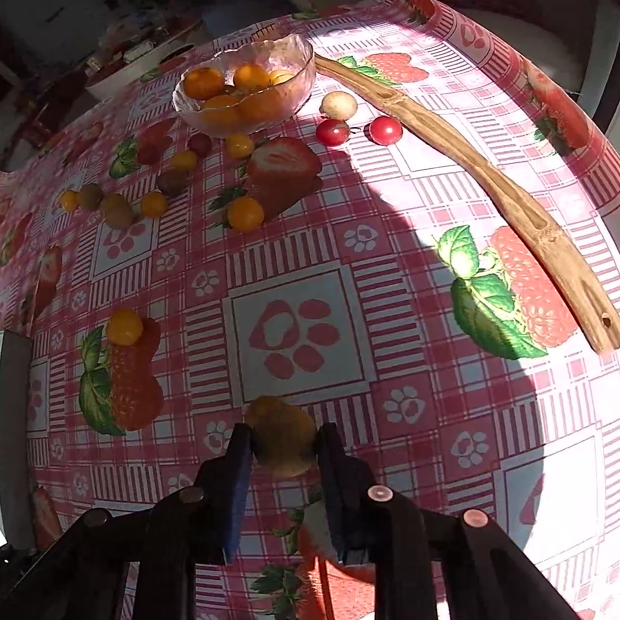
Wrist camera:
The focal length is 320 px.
Question: Is the yellow tomato more than 3.7 centimetres wide, edge to edge? Write 1 for yes and 0 for no.
Answer: 0

Question: Tell me how far into the scene the long wooden stick sits, measured from the camera.
Answer: 14.4 centimetres

